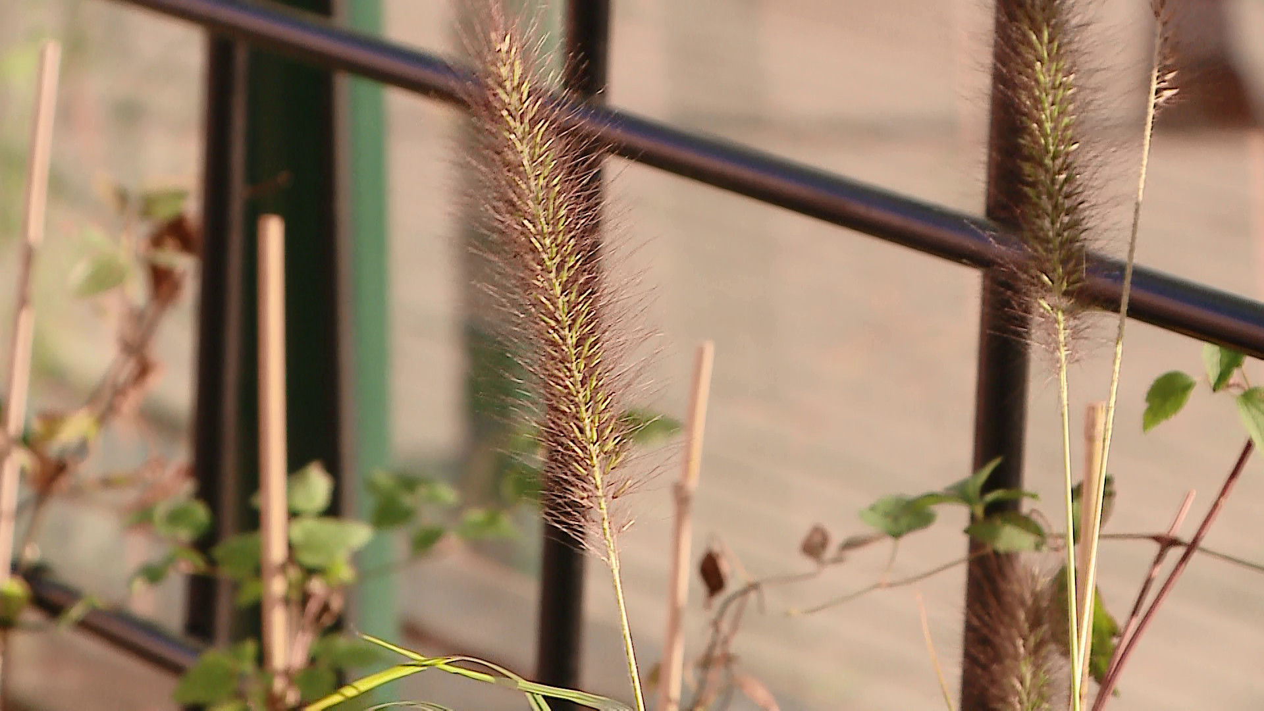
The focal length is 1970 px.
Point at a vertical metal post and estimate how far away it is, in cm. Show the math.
Location: (220, 325)
Edges: (210, 639), (225, 42)
Size in the image = sqrt((225 - 210)^2 + (639 - 42)^2) = 597 px
True size ≈ 22.5 cm
Depth = focal length * true size / size in the image = 1970 * 22.5 / 597 = 74.2 cm
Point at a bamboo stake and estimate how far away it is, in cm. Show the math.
Location: (270, 451)
Edges: (270, 215), (274, 705)
Size in the image = sqrt((274 - 270)^2 + (705 - 215)^2) = 490 px
True size ≈ 15.7 cm
Depth = focal length * true size / size in the image = 1970 * 15.7 / 490 = 63.1 cm
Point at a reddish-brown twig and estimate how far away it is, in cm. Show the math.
Location: (1153, 575)
Edges: (1107, 675), (1192, 490)
Size in the image = sqrt((1192 - 1107)^2 + (675 - 490)^2) = 204 px
True size ≈ 5.2 cm
Depth = focal length * true size / size in the image = 1970 * 5.2 / 204 = 50.2 cm
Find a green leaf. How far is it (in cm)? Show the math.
Location: (1099, 628)
Edges: (1058, 569), (1108, 665)
Size in the image = sqrt((1108 - 1058)^2 + (665 - 569)^2) = 108 px
True size ≈ 2.8 cm
Depth = focal length * true size / size in the image = 1970 * 2.8 / 108 = 51.1 cm
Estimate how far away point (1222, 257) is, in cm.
102.1
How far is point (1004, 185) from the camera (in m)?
0.504
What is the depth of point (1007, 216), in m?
0.502
